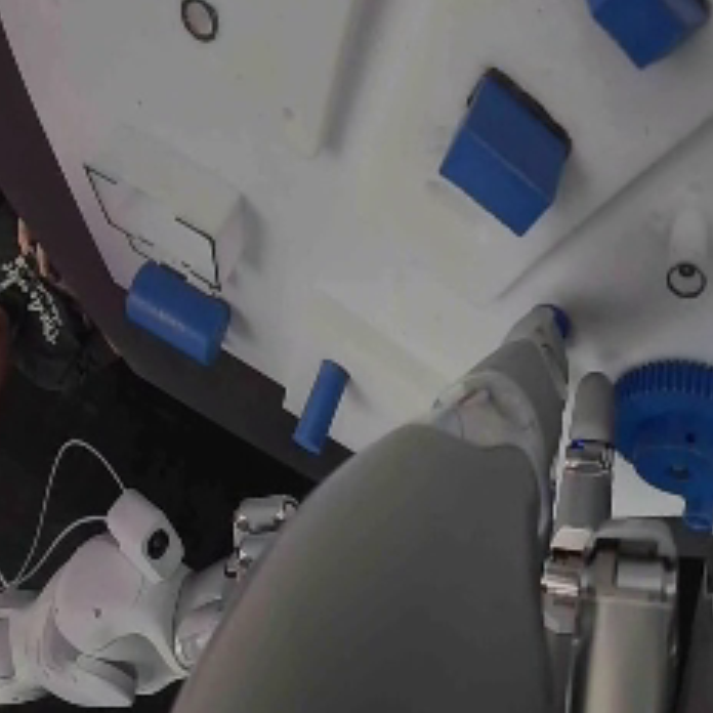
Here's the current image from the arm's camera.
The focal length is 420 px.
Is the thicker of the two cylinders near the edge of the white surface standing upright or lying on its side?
The thicker cylinder is lying on its side.

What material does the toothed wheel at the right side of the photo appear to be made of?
Plastic

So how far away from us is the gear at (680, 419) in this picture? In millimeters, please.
110 mm

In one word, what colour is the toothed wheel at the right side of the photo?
Blue

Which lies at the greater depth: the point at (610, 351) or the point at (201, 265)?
the point at (201, 265)

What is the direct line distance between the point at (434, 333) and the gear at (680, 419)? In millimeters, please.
102 mm

